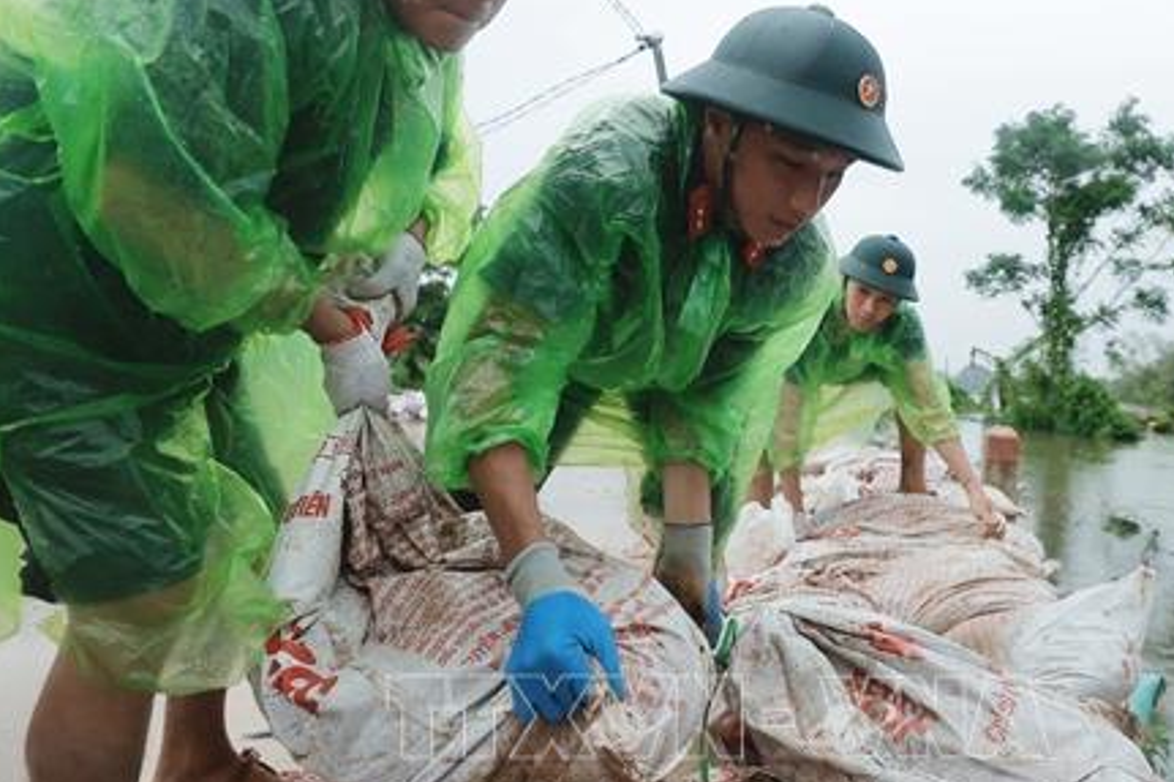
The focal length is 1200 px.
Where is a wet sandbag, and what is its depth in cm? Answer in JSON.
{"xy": [952, 756], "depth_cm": 140.5}
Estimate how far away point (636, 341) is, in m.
1.58
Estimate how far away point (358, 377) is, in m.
1.60
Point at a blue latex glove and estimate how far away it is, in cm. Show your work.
Pixel: (557, 641)
Edges: (540, 540), (567, 717)
Span in pixels = sqrt((567 - 540)^2 + (717 - 540)^2) = 179 px
Actual span: about 18.9 cm
Distance = focal length * actual span / span in pixels = 1200 * 18.9 / 179 = 126.7 cm
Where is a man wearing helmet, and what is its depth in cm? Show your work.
Pixel: (649, 314)
Edges: (518, 712), (802, 9)
Span in pixels = sqrt((802 - 518)^2 + (712 - 9)^2) = 758 px
Actual span: about 92.1 cm
Distance = focal length * actual span / span in pixels = 1200 * 92.1 / 758 = 145.8 cm
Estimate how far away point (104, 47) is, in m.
1.13
